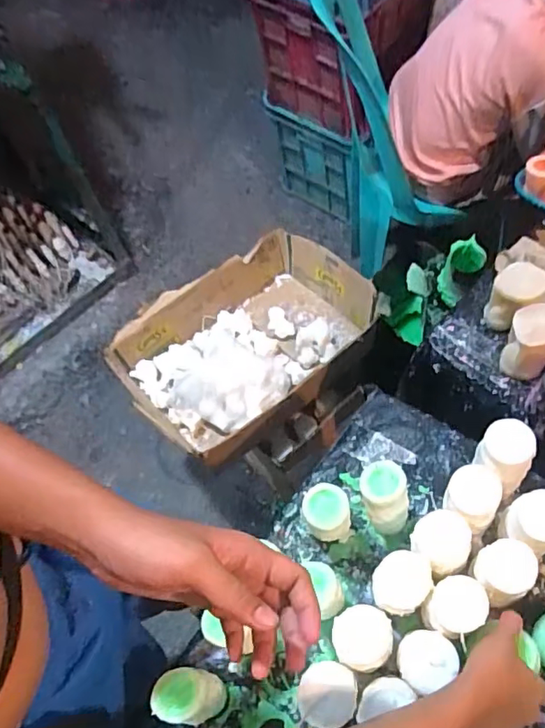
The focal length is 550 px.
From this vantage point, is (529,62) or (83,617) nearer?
(83,617)

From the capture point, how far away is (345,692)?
461 millimetres

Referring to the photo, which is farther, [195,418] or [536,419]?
[195,418]

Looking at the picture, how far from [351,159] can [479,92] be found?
51.7 cm

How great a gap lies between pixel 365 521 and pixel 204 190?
5.016 ft

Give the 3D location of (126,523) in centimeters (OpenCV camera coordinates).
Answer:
(-8.7, 10.1, 34.1)

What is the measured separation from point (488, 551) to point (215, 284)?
91.6 centimetres

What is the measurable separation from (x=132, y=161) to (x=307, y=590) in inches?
73.12

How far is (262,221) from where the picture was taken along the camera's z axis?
6.337 feet

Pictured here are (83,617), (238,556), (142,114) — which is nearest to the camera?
(238,556)

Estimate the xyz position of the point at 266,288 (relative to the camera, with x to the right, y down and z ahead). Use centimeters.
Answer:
(0.2, -14.6, 134.7)

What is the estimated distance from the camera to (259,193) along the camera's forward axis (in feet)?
6.337

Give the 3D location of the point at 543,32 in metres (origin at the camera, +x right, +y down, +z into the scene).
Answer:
(0.484, -0.552, 1.058)

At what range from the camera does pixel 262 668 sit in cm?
34.7

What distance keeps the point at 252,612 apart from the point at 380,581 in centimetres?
24.9

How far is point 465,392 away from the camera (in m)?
0.757

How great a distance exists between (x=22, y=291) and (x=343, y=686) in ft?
5.130

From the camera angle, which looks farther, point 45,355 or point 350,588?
point 45,355

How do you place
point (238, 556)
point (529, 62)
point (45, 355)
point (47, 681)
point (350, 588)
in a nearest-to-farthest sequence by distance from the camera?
point (238, 556) < point (47, 681) < point (350, 588) < point (529, 62) < point (45, 355)

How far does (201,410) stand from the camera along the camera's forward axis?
1.141 m

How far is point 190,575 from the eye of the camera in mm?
316

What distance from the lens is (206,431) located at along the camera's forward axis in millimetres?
1158

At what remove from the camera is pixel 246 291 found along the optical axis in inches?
52.63
